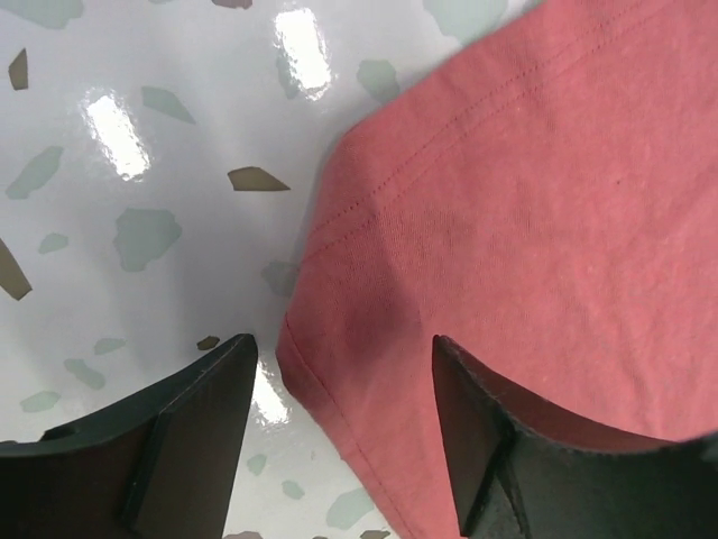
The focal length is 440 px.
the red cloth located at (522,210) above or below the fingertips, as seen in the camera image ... above
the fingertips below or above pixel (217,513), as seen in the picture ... above
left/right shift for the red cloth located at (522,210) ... right 0.07m
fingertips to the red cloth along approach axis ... 0.04m
